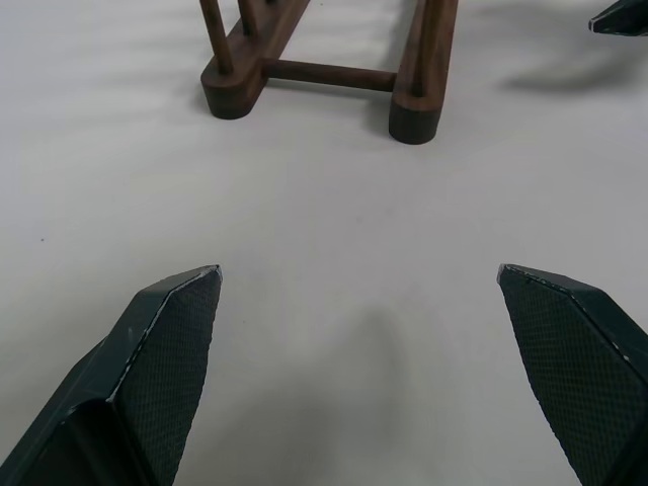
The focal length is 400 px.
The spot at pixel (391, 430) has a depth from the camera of 12 cm.
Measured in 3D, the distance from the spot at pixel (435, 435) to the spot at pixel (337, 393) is 3 cm.
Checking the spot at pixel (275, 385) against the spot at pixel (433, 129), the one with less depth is the spot at pixel (275, 385).
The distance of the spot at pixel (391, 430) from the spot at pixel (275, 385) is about 4 cm.
